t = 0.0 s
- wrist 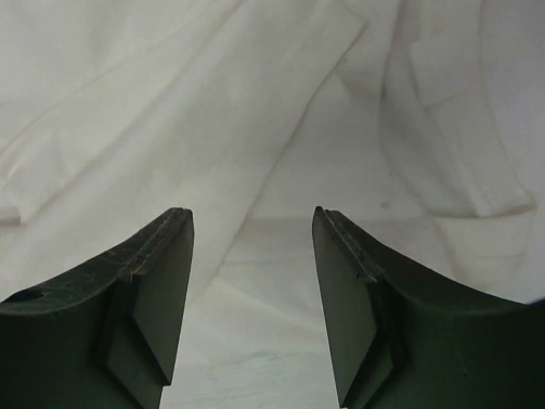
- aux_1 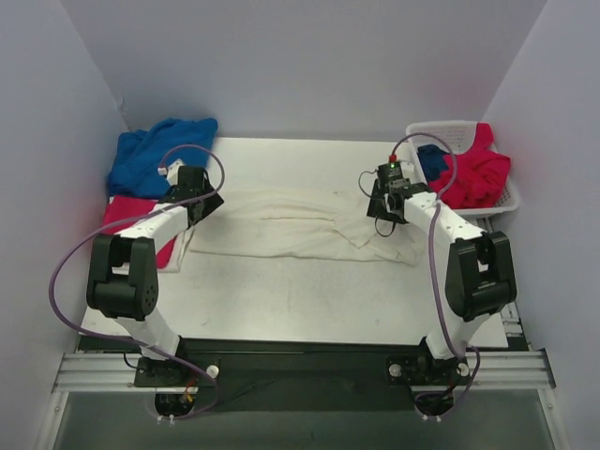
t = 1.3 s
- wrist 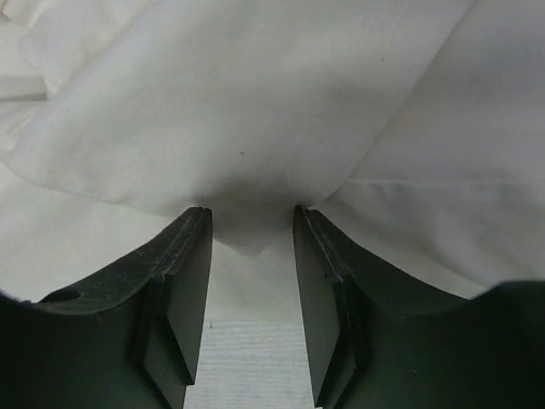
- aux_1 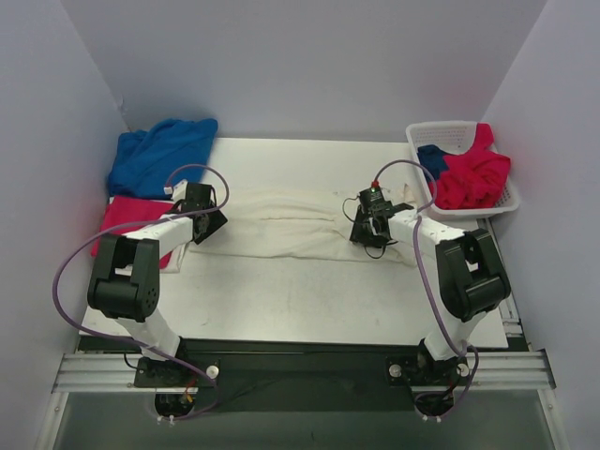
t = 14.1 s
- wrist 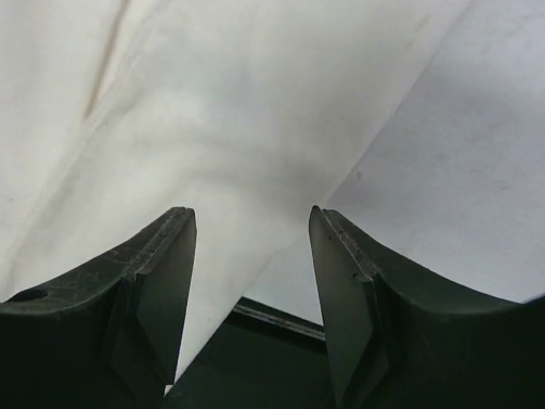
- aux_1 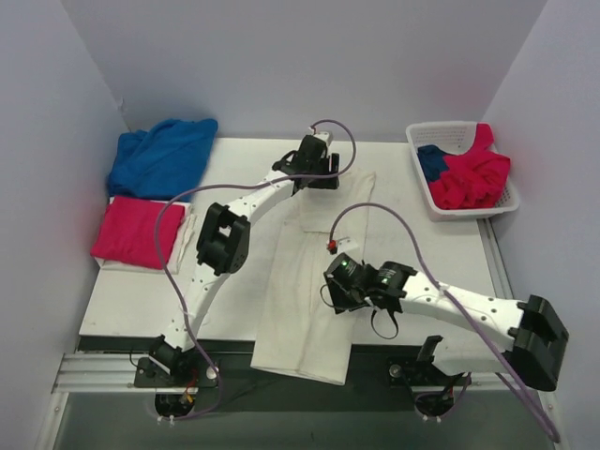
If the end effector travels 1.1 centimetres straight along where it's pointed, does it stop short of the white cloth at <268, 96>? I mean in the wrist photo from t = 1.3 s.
yes

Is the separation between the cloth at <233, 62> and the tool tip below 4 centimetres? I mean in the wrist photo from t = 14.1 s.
no

